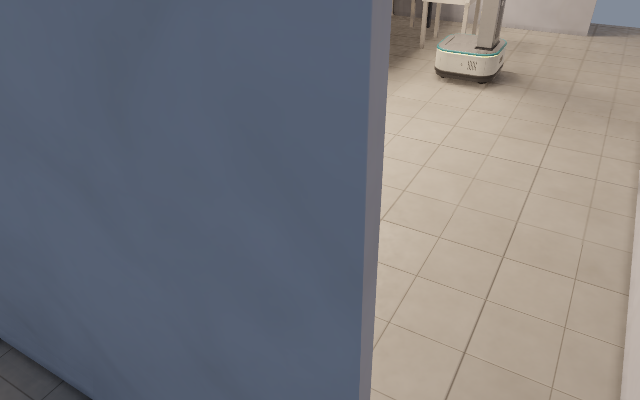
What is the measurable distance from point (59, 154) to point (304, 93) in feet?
1.940

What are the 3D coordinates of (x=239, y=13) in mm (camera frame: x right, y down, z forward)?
(-89, -206, 538)

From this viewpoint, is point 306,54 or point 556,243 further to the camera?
point 556,243

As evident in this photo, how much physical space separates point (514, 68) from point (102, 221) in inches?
158.28

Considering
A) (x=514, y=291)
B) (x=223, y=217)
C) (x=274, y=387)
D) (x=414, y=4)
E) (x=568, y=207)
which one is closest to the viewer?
(x=223, y=217)

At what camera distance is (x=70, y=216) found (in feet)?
3.339

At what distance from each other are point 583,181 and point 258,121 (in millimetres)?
2594

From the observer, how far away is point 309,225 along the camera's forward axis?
0.656 metres

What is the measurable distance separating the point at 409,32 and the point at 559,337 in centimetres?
403.3

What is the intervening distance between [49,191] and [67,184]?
0.088 m

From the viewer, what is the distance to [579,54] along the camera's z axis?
14.534 ft

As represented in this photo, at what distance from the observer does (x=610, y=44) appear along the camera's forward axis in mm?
4642

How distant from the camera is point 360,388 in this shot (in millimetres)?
800

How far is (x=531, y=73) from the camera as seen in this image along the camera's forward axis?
4070 millimetres

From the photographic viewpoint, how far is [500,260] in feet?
7.158

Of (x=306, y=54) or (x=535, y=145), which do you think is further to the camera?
(x=535, y=145)

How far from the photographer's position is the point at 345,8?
472 millimetres

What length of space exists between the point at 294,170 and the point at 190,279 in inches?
15.42

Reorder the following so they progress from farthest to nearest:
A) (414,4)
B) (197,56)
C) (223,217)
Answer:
1. (414,4)
2. (223,217)
3. (197,56)

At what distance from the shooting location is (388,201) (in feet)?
8.481

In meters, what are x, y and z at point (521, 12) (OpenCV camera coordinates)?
(2.094, -1.949, 5.051)

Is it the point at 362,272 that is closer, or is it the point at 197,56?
the point at 197,56

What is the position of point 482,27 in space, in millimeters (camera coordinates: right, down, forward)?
(1246, -1323, 3727)
